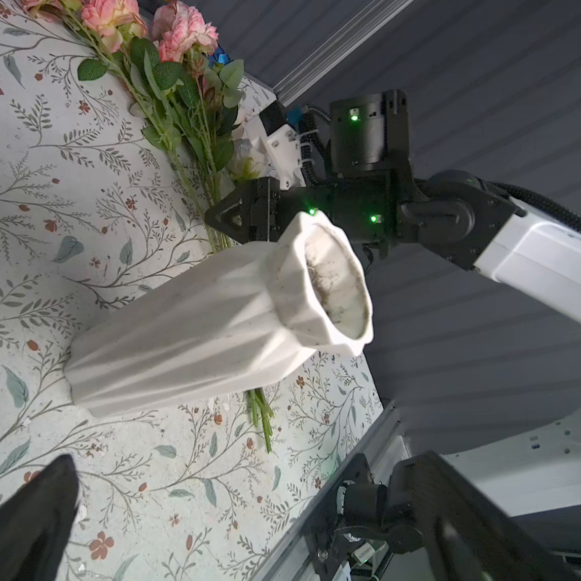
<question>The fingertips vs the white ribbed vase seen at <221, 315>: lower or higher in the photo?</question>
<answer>The fingertips are lower in the photo.</answer>
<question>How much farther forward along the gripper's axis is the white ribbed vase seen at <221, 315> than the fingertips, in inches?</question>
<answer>3.4 in from the fingertips.</answer>
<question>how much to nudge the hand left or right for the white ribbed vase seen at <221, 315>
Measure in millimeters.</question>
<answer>Roughly 10 mm to the left.</answer>
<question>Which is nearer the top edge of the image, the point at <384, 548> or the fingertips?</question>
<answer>The fingertips are nearer the top of the image than the point at <384, 548>.</answer>
